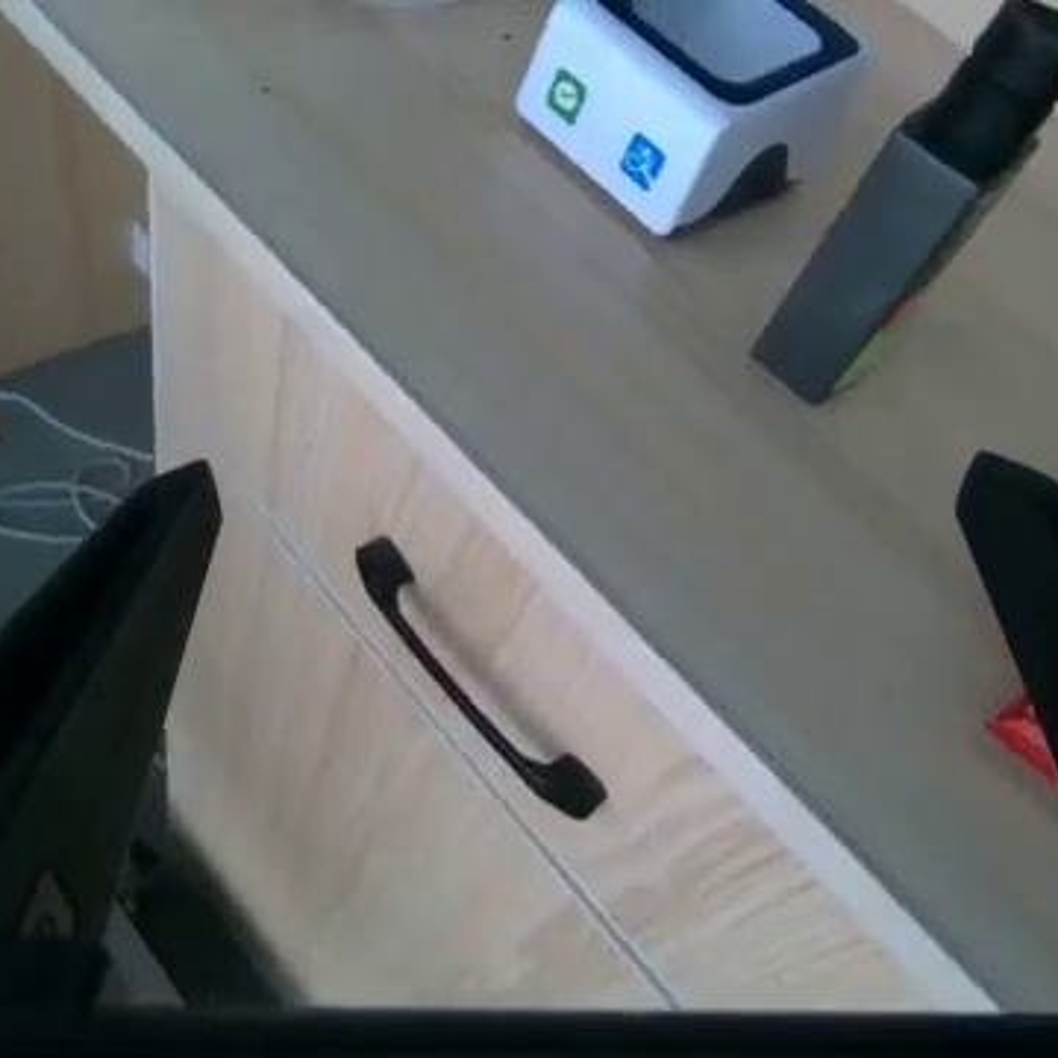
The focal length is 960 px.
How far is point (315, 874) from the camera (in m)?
0.739
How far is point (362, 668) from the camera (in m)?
0.458
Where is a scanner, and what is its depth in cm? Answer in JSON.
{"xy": [692, 86], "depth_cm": 36.2}
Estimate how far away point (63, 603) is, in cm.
9.1
